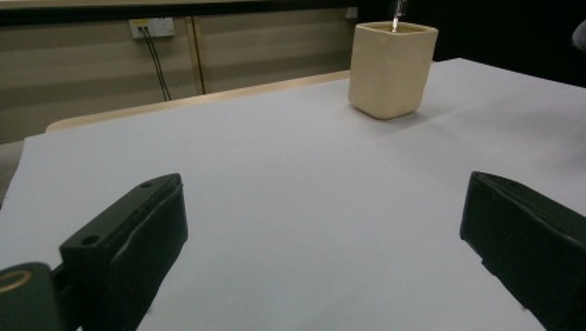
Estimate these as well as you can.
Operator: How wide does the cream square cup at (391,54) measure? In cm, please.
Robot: For the cream square cup at (391,54), the width is 9.6 cm.
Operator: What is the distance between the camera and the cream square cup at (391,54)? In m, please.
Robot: The depth of the cream square cup at (391,54) is 0.345 m.
